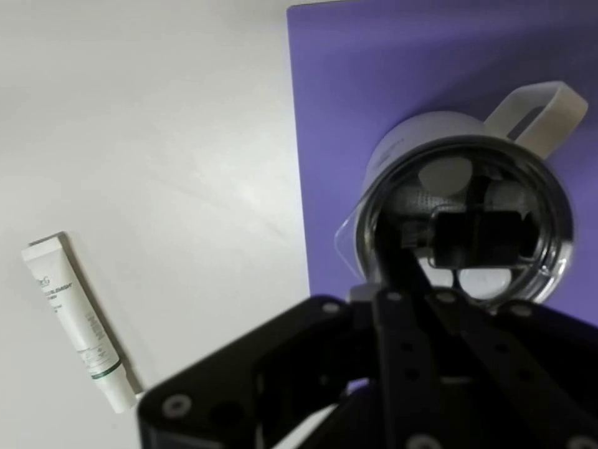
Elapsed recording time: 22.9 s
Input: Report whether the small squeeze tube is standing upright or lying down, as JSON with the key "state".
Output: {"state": "lying down"}
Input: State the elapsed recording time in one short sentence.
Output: The elapsed recording time is 22.9 s.
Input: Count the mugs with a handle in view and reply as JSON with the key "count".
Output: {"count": 1}
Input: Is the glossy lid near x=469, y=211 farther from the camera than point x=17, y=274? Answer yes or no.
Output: no
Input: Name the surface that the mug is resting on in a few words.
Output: A flat purple mat
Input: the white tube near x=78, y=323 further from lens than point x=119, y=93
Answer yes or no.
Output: yes
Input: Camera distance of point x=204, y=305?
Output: 13.2 inches
